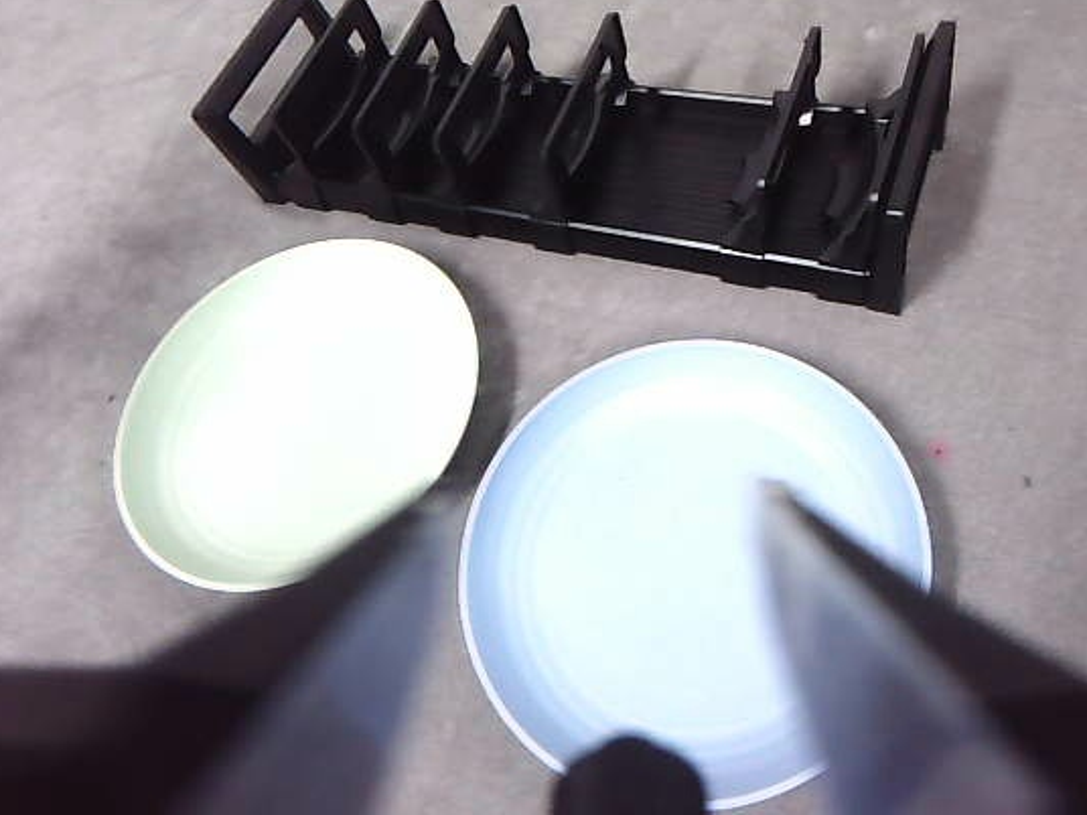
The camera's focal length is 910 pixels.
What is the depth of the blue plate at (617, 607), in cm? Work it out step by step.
True span ≈ 19.5 cm
Opposite edges: (575, 755), (802, 364)
Apparent span = sqrt((802 - 575)^2 + (755 - 364)^2) = 452 px
Depth = focal length * true span / apparent span = 910 * 19.5 / 452 = 39.3 cm
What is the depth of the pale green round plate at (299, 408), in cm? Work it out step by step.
True span ≈ 20.1 cm
Opposite edges: (125, 522), (459, 296)
Apparent span = sqrt((459 - 125)^2 + (522 - 296)^2) = 403 px
Depth = focal length * true span / apparent span = 910 * 20.1 / 403 = 45.4 cm
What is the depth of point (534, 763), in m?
0.378
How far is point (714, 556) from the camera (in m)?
0.405
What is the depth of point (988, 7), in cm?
53.1
